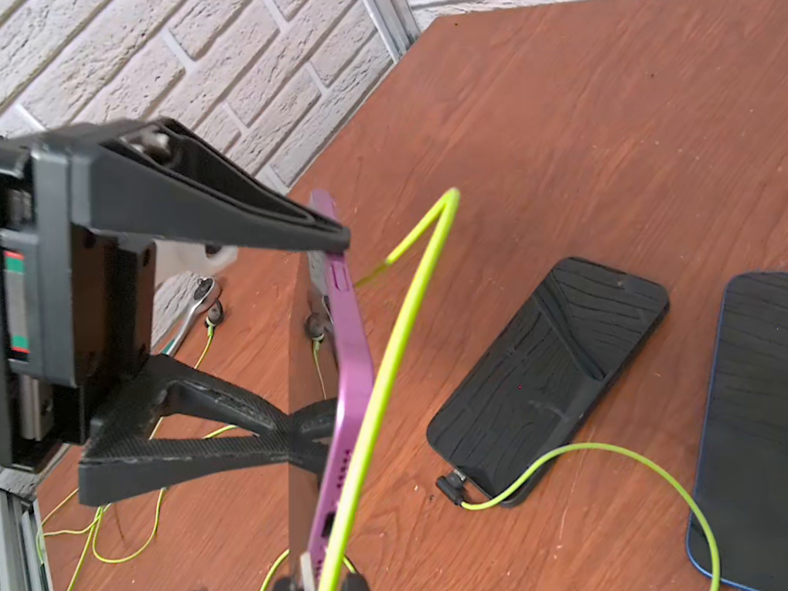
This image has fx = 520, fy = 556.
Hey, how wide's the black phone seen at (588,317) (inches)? 2.6 inches.
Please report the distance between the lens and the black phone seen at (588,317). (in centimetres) 30.0 centimetres.
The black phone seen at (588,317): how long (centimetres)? 14.4 centimetres.
